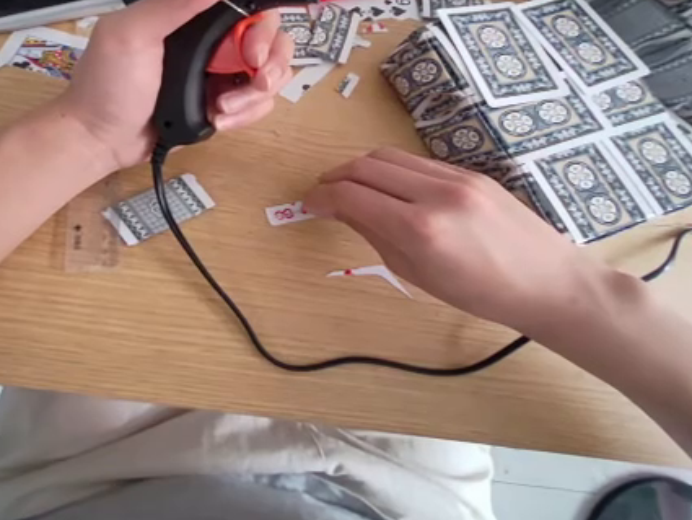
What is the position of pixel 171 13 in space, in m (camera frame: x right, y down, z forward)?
(-0.065, -0.125, 0.166)

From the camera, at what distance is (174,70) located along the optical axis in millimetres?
201

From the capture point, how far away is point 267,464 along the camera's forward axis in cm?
40.8

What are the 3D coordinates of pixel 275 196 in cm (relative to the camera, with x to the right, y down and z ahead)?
(-4.2, -4.9, 30.8)

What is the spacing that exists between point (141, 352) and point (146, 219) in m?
0.092

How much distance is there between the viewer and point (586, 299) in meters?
0.264

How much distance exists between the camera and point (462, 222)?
0.240 m

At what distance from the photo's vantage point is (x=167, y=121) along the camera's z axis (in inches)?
8.49

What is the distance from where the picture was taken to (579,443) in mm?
378

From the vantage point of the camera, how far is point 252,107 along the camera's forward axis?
9.15 inches

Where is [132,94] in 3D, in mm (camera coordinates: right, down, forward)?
(-92, -93, 196)

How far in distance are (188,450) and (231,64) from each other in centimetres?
34.2

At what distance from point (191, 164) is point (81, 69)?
112 mm

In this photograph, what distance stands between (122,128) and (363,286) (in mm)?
187

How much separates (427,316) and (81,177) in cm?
22.6

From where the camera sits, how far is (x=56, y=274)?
0.264m

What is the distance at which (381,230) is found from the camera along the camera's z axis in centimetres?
24.7
